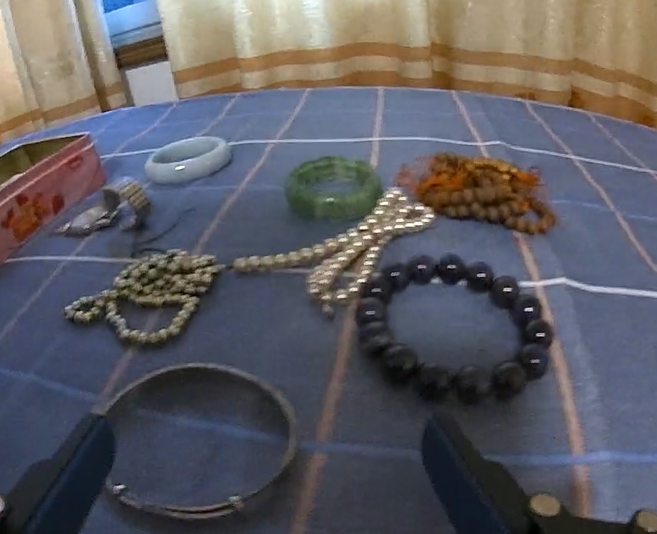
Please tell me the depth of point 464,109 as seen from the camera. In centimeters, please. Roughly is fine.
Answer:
Depth: 42 centimeters.
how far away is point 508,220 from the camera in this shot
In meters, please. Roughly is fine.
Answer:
Around 0.23 meters.
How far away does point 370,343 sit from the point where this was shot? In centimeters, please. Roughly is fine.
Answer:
15 centimeters, roughly.
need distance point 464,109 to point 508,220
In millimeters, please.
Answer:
They're about 242 millimeters apart.
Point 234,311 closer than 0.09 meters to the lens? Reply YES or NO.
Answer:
NO
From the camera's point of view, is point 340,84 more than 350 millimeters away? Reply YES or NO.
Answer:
YES
